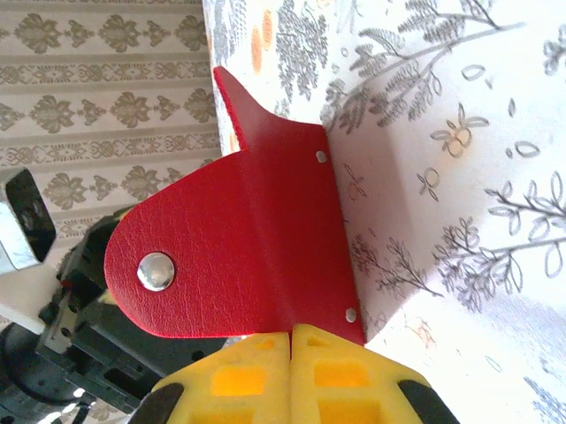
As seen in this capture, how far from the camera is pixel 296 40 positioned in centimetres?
19.3

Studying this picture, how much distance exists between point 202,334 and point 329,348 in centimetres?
3.5

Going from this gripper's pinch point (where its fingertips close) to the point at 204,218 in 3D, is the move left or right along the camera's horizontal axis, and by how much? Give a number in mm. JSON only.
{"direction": "left", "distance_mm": 23}

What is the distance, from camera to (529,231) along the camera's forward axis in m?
0.07

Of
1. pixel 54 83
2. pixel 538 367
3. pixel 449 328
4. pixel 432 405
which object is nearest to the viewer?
pixel 432 405

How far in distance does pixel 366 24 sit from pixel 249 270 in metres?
0.10

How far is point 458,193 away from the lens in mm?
93

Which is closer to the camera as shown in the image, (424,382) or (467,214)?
(424,382)

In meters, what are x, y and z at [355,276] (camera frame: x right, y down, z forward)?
(0.033, 0.030, 0.160)

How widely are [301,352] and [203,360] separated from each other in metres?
0.02

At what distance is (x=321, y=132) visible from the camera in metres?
0.17

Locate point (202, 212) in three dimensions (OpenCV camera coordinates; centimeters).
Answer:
(-2.2, 0.0, 9.1)

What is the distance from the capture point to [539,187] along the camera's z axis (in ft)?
0.23

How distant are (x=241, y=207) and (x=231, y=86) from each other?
0.04 metres

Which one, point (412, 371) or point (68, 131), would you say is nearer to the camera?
point (412, 371)

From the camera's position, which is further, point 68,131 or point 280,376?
point 68,131

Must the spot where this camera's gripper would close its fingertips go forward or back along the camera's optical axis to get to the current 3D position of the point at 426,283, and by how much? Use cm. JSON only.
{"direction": "forward", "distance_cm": 1.8}

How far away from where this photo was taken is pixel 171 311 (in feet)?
0.30

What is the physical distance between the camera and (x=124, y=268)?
91mm

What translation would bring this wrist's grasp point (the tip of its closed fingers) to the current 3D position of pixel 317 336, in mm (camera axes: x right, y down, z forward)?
(7, -6, -11)

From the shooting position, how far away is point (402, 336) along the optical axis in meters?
0.13

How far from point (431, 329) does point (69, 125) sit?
712mm

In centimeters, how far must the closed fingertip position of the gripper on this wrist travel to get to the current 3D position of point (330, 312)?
4.1

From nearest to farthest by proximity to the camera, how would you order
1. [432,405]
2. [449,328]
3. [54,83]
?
[432,405]
[449,328]
[54,83]

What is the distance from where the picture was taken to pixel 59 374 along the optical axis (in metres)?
0.18

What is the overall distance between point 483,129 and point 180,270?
0.273 ft

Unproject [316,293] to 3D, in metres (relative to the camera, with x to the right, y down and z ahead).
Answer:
(0.011, 0.029, 0.122)
